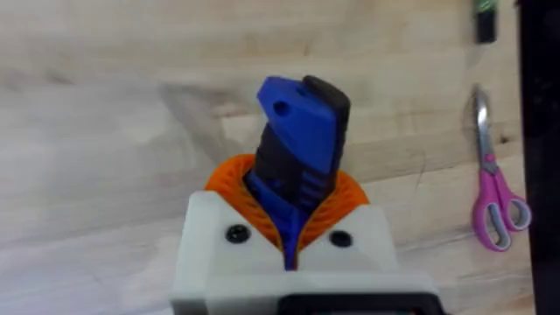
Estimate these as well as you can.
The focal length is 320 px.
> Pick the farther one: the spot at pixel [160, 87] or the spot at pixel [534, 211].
spot at pixel [534, 211]
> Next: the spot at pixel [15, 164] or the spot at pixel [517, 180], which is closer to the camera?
spot at pixel [15, 164]
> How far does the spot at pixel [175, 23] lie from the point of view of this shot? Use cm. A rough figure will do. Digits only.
32
